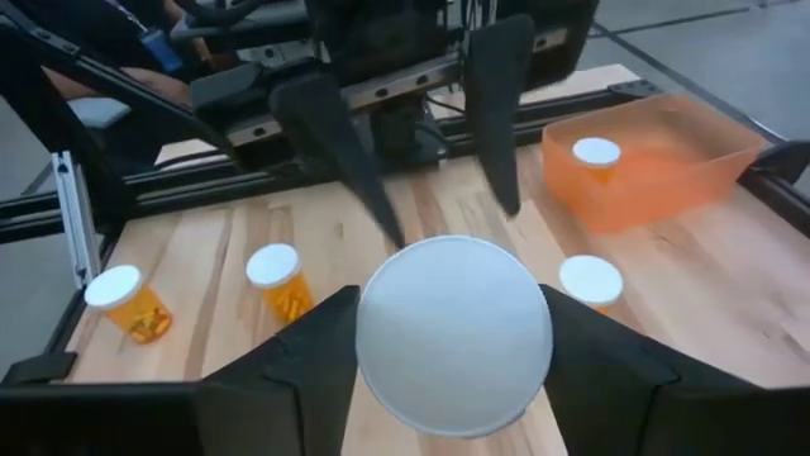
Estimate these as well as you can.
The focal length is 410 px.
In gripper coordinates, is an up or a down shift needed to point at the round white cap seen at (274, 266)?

Down

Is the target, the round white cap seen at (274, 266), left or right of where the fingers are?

Left

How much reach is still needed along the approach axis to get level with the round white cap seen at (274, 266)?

22.0 centimetres

